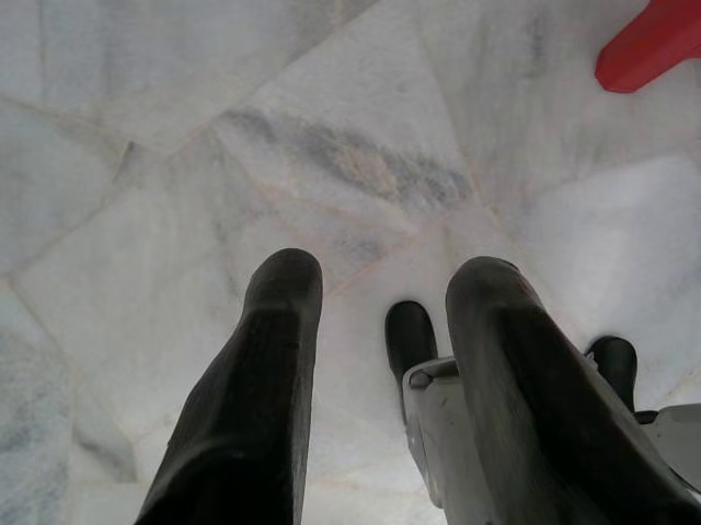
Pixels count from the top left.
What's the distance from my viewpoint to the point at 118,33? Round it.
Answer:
about 68 centimeters
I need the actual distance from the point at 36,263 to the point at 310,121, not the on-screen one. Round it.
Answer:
about 47 centimeters
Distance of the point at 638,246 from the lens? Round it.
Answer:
about 65 centimeters
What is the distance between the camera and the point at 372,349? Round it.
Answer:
about 64 centimeters
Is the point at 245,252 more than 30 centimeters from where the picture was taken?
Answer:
yes
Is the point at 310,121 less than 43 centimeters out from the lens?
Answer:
no
